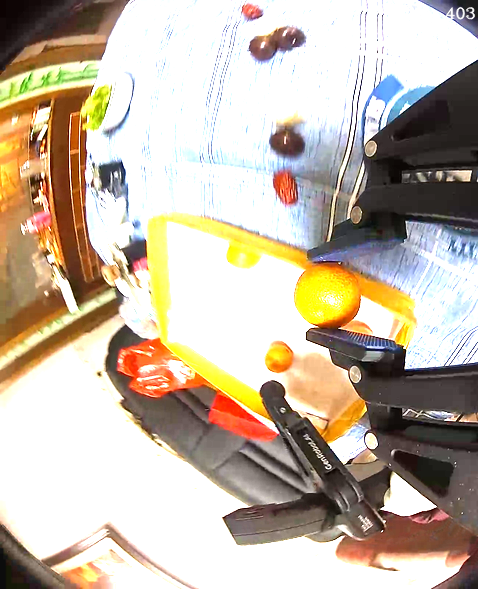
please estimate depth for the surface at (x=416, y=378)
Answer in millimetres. 49 mm.
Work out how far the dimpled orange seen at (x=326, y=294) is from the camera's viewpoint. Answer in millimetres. 105 mm.
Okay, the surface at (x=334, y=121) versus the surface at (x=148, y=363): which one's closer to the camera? The surface at (x=334, y=121).
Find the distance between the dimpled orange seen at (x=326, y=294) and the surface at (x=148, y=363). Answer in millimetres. 862 mm.
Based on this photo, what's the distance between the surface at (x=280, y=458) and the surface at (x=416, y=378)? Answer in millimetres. 1134 mm.
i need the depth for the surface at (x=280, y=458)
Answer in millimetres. 892 mm.
